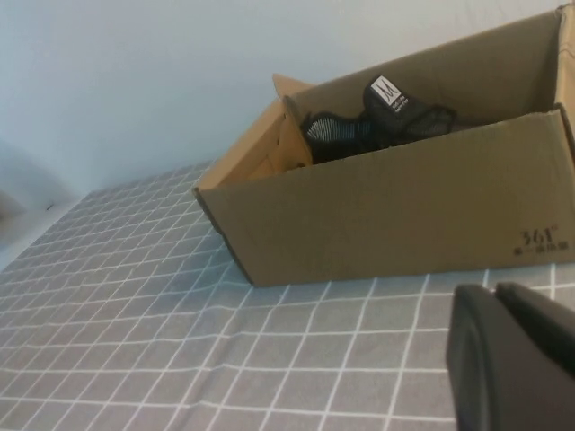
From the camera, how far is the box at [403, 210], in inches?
around 16.7 inches
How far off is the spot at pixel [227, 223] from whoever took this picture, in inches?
around 20.1 inches
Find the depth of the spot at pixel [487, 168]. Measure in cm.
around 37.6 centimetres
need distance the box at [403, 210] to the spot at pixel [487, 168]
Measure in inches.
around 2.9 inches
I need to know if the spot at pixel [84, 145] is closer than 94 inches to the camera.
yes
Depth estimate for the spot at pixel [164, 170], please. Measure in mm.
around 1108 millimetres
